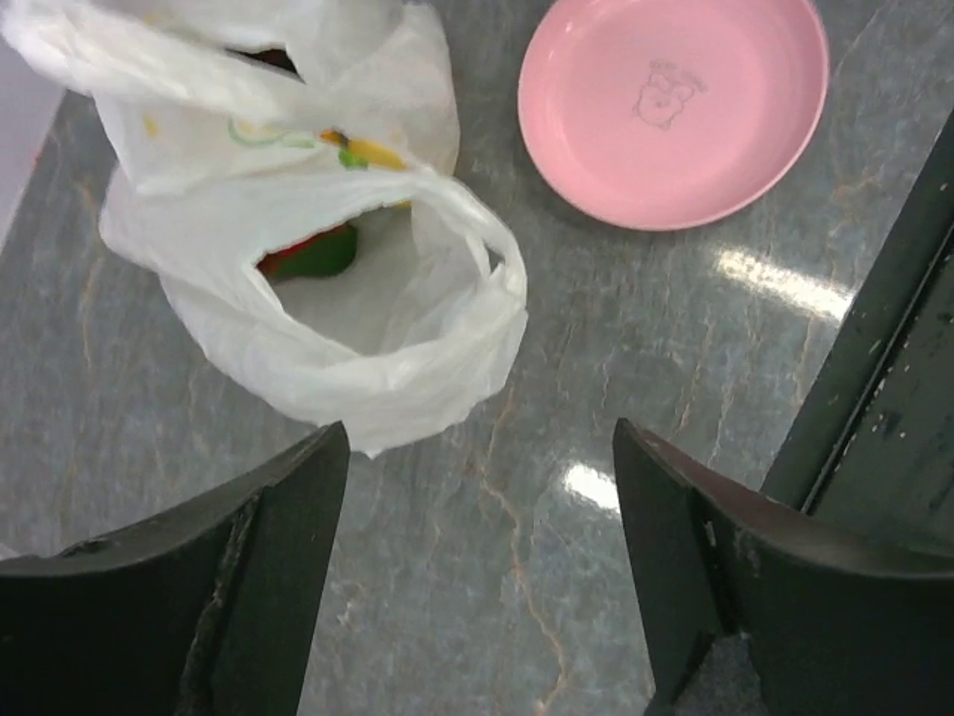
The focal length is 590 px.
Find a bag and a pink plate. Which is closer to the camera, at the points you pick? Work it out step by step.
Bag: at (406, 349), depth ≈ 20.9 cm
Pink plate: at (667, 111), depth ≈ 41.1 cm
Compare the depths: 20.9 < 41.1
Closer to the camera: bag
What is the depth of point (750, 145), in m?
0.394
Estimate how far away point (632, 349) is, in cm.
41.5
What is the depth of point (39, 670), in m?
0.051
